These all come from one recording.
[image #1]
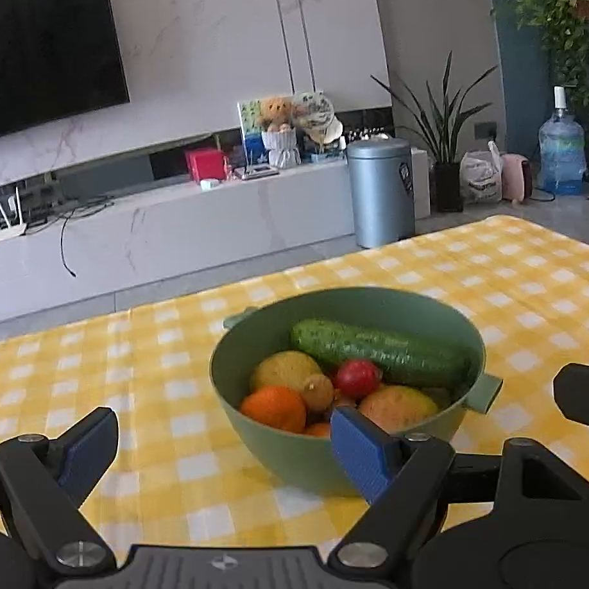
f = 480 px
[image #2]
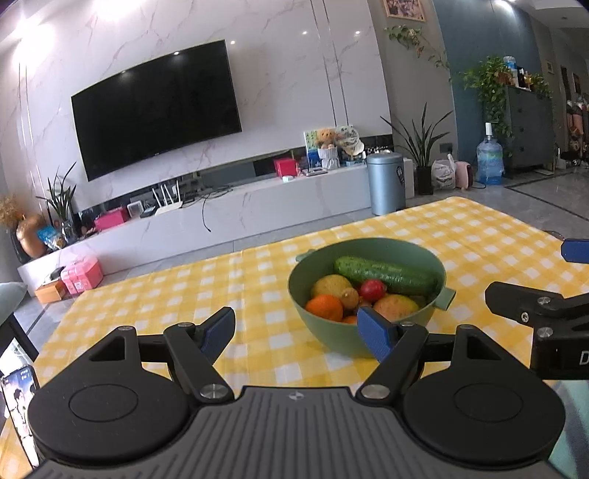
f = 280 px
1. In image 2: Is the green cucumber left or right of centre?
Right.
